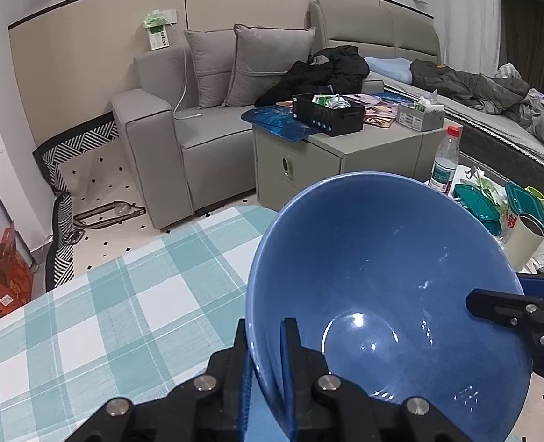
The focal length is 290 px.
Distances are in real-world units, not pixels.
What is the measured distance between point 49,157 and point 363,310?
5.885 feet

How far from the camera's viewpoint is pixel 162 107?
36.58 inches

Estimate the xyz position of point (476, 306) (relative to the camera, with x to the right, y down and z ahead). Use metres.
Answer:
(0.128, 0.049, 0.139)

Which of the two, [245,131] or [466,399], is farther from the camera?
[245,131]

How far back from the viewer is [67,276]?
0.994m

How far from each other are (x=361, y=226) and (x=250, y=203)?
45.24 inches

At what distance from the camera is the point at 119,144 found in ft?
5.032

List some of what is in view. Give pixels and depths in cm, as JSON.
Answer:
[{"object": "grey sofa", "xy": [196, 114], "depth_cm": 135.3}, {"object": "bowl", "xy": [382, 296], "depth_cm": 18.2}, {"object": "counter", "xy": [93, 316], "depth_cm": 35.0}]

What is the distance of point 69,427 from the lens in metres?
0.213

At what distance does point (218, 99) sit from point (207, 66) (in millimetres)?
197

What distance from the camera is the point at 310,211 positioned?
0.151 m

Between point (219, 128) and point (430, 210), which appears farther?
point (219, 128)

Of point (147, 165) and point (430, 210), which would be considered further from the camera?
point (147, 165)

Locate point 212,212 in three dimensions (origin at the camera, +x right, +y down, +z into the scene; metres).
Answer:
(-0.266, -0.039, 1.278)

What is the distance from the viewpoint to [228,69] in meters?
1.345

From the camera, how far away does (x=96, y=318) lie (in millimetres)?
347

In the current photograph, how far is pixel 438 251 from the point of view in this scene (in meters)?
0.168

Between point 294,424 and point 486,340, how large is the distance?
147mm
